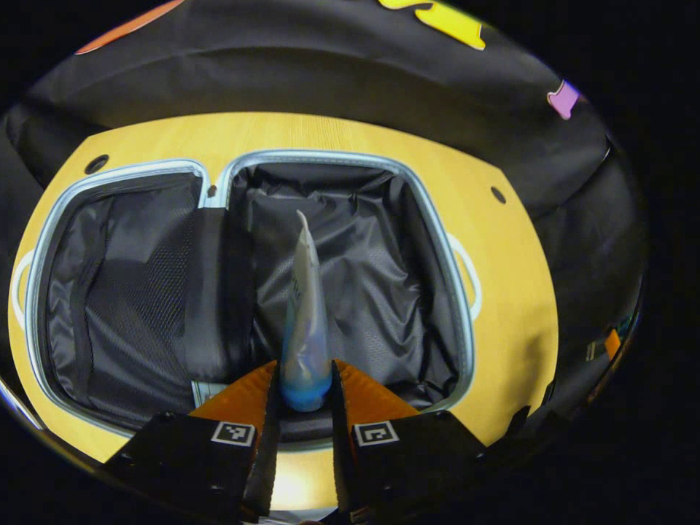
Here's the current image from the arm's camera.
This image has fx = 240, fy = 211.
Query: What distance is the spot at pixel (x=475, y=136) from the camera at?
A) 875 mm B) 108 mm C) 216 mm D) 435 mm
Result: D)
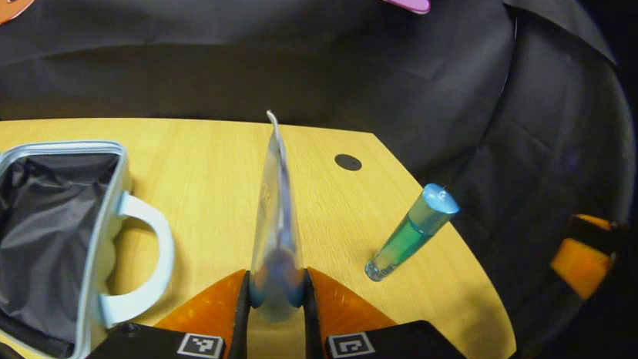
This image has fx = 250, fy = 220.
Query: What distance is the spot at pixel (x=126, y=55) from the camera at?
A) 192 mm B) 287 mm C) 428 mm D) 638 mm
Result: B)
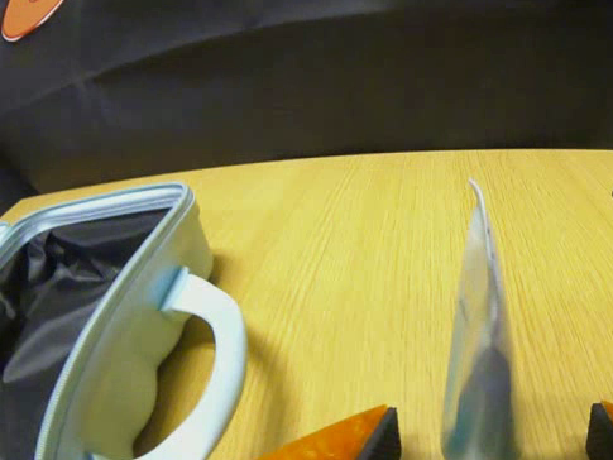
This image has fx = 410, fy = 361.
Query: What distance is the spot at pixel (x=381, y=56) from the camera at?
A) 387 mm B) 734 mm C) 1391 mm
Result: A)
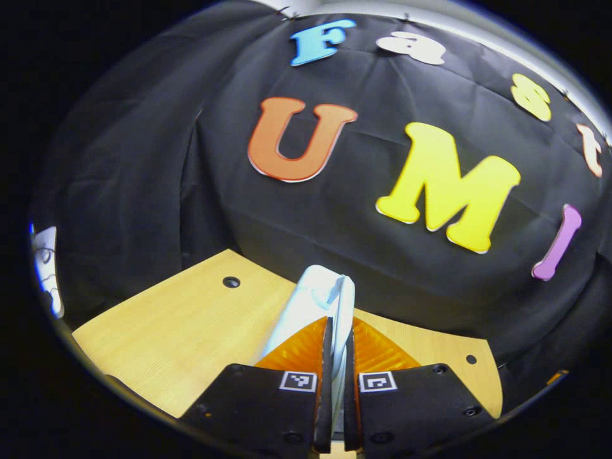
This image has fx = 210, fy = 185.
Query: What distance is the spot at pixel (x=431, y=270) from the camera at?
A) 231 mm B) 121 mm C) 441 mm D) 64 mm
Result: C)
